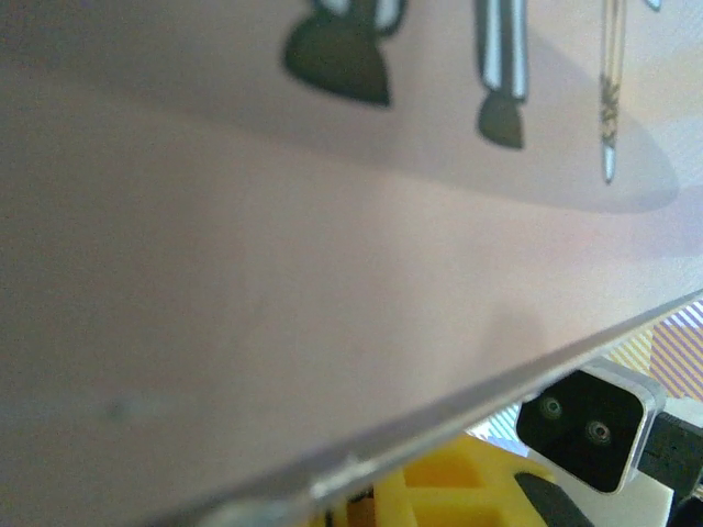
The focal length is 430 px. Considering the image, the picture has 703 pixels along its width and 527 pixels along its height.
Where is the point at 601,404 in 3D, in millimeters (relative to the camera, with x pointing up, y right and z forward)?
(-52, 96, 159)

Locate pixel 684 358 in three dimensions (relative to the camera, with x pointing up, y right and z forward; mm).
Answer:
(-107, 390, 490)

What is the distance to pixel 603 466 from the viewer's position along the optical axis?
0.16 metres

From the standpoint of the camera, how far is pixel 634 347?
20.19 inches

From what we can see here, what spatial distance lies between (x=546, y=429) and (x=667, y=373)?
0.44 m

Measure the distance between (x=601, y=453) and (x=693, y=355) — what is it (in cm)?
44.5

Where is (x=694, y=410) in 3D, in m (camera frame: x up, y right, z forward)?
(-0.053, 0.128, 0.157)

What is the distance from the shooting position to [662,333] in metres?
0.50

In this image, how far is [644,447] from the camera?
0.512 feet

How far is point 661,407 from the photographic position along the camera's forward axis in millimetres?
154

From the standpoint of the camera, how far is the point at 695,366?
48.5 cm

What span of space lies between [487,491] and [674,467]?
13.8 cm

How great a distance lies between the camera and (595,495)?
0.17m

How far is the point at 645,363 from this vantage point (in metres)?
0.51

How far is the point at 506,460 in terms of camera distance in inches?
2.59

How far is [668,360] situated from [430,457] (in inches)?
22.30

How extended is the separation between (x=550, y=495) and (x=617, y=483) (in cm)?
13.0
